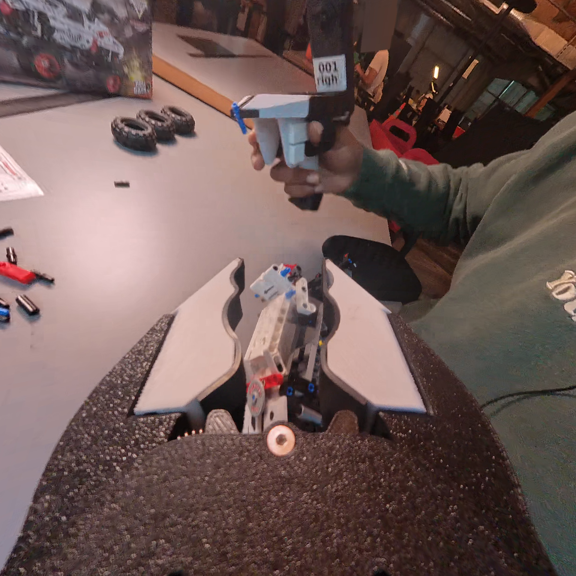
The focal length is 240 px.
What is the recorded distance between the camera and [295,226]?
408 millimetres

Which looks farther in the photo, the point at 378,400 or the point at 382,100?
the point at 382,100

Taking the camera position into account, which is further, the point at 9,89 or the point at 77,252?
the point at 9,89

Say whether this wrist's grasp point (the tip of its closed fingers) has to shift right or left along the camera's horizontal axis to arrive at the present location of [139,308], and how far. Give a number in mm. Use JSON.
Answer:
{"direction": "left", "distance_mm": 134}

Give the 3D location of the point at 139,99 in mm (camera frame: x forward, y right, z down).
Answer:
(456, -280, -355)

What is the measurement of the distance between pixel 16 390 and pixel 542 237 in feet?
1.433

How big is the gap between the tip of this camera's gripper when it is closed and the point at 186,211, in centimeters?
23.2

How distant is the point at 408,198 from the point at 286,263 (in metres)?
0.217

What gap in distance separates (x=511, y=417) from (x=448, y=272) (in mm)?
2615

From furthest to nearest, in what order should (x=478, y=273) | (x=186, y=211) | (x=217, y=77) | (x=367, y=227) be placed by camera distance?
(x=217, y=77)
(x=367, y=227)
(x=186, y=211)
(x=478, y=273)

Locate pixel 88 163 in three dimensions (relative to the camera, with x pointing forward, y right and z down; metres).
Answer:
(0.299, -0.247, -0.154)

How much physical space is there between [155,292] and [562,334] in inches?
13.24

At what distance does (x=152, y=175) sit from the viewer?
335mm

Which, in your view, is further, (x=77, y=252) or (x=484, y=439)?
(x=77, y=252)

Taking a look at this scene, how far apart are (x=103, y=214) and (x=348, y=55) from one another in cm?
31.3

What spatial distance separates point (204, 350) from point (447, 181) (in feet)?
1.485

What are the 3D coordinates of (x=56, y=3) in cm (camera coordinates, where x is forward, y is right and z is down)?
(31.3, -30.0, -36.9)

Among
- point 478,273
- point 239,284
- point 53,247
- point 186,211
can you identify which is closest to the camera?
point 239,284

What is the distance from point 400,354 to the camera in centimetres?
7.8

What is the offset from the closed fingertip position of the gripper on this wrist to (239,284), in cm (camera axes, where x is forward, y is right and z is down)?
(-3.6, -2.3, 1.3)

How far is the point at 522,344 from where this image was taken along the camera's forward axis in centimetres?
19.5

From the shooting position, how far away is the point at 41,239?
219 mm

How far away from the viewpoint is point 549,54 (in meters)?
4.164

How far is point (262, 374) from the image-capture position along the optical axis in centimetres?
17.5

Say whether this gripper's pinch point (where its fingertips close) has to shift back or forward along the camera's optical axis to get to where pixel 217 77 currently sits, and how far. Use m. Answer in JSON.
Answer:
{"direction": "forward", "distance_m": 0.469}

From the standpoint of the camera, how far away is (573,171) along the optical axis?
0.246 metres

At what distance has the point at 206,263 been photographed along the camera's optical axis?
0.923ft
